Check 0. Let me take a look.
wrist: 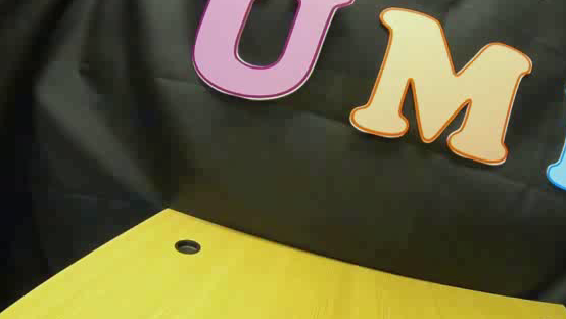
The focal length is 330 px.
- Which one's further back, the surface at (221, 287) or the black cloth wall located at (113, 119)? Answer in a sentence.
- The farther one is the black cloth wall located at (113, 119).
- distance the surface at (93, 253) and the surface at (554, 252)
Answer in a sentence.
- It comes to 0.998 m.
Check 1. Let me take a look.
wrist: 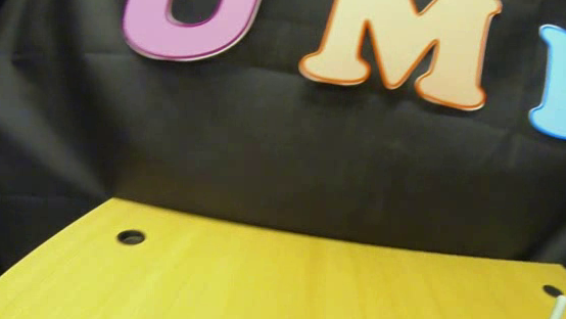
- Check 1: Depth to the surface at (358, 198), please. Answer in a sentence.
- That's 0.577 m.
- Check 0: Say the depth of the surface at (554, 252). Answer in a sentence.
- The depth is 0.551 m.
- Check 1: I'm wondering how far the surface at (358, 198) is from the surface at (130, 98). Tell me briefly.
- Estimated: 0.477 m.
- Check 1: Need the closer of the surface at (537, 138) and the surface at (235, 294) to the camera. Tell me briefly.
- Looks like the surface at (235, 294).
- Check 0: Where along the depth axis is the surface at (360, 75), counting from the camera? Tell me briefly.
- Somewhere near 0.593 m.
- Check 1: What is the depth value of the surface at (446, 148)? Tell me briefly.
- Somewhere near 0.539 m.
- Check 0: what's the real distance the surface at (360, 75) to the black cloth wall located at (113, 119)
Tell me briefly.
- Around 0.541 m, point to point.
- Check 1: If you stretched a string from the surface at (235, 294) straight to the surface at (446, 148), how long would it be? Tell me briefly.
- ~0.452 m
